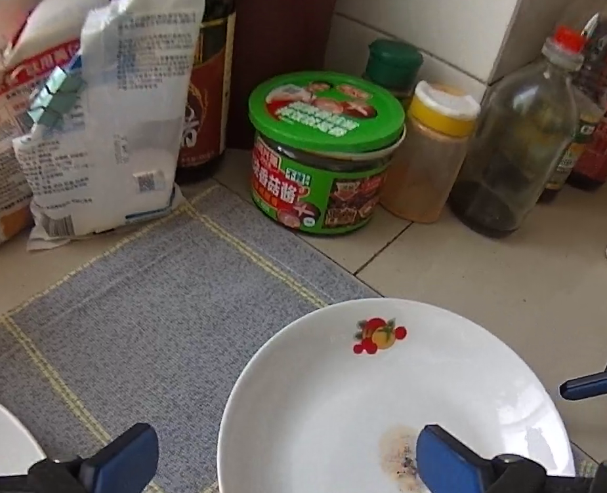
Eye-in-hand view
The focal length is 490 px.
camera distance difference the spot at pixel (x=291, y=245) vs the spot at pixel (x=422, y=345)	6.3 cm
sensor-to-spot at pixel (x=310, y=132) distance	29.1 cm
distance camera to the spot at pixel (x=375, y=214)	37.1 cm
